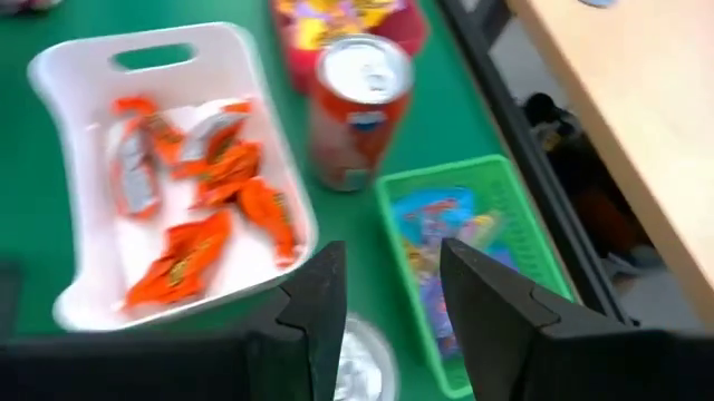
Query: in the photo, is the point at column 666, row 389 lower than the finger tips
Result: yes
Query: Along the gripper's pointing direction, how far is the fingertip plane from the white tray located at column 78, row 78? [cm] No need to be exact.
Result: 17 cm
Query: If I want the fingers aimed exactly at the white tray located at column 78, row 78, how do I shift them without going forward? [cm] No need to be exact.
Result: left by 21 cm, then up by 5 cm
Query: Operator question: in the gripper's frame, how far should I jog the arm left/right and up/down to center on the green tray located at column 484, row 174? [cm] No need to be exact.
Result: right by 10 cm, then down by 3 cm
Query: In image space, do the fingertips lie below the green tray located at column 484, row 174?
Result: yes
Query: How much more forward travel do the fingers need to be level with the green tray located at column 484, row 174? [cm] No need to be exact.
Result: 19 cm
